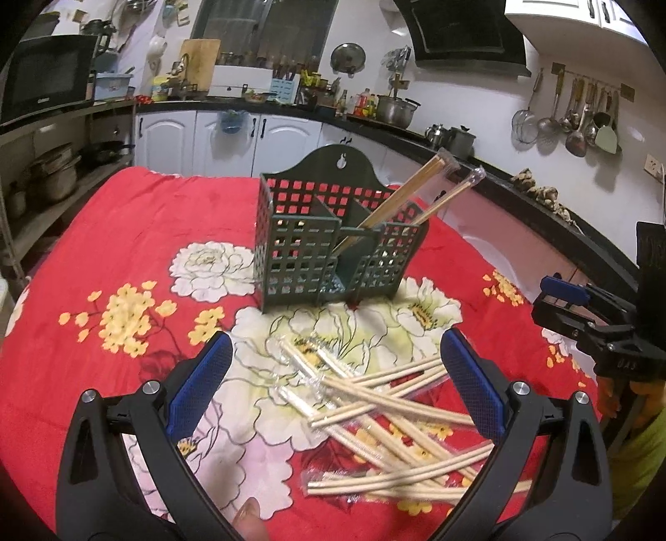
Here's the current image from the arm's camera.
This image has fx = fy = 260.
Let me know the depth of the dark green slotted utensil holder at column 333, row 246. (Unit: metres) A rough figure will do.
approx. 0.24 m

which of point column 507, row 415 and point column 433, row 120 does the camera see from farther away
point column 433, row 120

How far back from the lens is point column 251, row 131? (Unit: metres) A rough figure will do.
approx. 1.39 m

